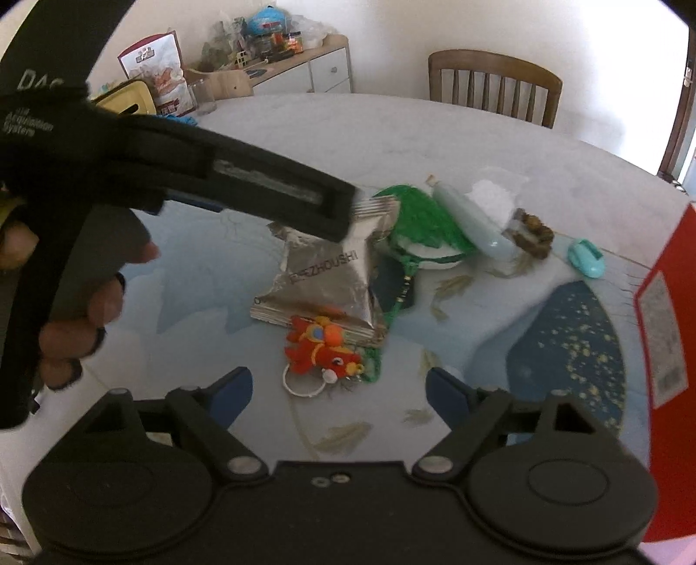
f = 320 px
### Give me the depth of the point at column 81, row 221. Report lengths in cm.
8.1 centimetres

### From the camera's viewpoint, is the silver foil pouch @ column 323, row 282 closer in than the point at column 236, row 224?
yes

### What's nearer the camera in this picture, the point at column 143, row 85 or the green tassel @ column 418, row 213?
the green tassel @ column 418, row 213

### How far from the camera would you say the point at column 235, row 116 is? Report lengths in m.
0.530 metres

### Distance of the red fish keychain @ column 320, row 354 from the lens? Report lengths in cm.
19.0 centimetres

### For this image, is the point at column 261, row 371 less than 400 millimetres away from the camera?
yes

